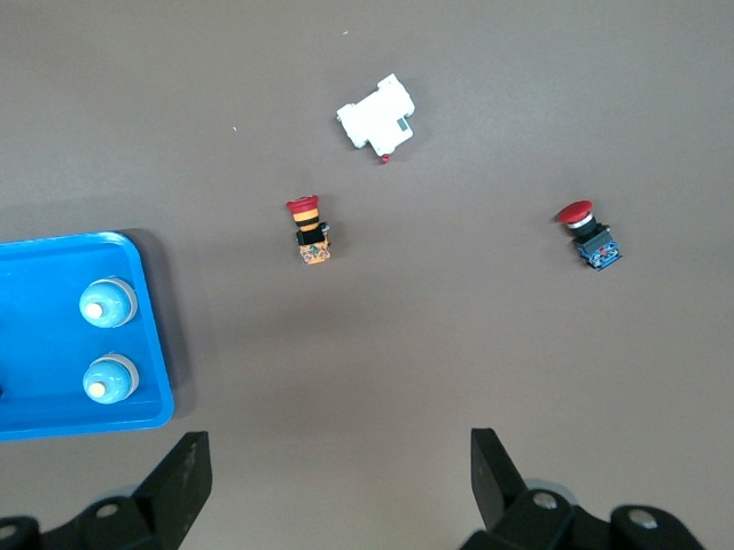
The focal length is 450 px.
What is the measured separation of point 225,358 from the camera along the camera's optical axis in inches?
23.18

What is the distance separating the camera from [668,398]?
0.57 meters

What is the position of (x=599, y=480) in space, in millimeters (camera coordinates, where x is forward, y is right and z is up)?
(606, 317, -281)

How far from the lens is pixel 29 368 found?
60.4 centimetres

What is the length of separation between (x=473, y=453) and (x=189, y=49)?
535 millimetres

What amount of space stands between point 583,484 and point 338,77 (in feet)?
2.04

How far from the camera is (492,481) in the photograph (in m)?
0.12

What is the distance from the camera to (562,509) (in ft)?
0.33

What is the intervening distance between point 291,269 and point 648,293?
1.454 feet

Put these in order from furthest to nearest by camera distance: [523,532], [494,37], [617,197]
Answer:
[617,197] → [494,37] → [523,532]

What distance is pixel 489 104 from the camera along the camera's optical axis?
50.2 cm

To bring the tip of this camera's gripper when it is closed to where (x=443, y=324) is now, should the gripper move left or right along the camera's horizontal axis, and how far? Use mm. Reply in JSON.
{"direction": "right", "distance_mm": 105}

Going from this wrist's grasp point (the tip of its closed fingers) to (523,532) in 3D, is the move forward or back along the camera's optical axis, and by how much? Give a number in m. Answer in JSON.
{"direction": "back", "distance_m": 0.071}

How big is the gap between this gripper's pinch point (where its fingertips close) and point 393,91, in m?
0.40

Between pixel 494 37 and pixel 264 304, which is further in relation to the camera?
pixel 264 304

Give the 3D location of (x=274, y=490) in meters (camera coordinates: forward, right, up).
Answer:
(0.632, -0.136, -0.307)

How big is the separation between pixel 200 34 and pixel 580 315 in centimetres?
56.3

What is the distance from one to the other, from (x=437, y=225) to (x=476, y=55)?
0.635ft

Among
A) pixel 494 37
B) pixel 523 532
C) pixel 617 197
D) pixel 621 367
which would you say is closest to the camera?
pixel 523 532

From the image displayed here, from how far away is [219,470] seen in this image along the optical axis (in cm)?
62.9

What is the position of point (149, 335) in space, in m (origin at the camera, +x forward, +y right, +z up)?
(0.552, -0.275, -0.073)

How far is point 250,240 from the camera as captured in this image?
551 millimetres

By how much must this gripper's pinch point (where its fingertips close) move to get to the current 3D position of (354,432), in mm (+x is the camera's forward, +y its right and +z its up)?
(441, -9, -153)

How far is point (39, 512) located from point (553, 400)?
2.509ft

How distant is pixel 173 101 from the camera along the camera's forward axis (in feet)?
1.70

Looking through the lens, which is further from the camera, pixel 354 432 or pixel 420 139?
pixel 354 432

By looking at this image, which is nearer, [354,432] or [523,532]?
[523,532]
